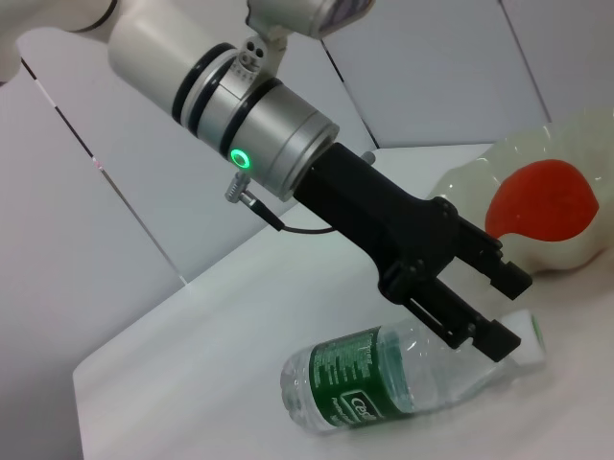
please estimate depth for the spot at (560, 127)
Round it.
Answer:
roughly 55 cm
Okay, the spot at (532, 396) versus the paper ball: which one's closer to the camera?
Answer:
not in frame
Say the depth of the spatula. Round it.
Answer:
spatula not visible
Which is the more faraway one, the spot at (11, 153) or the fruit plate?
Answer:
the spot at (11, 153)
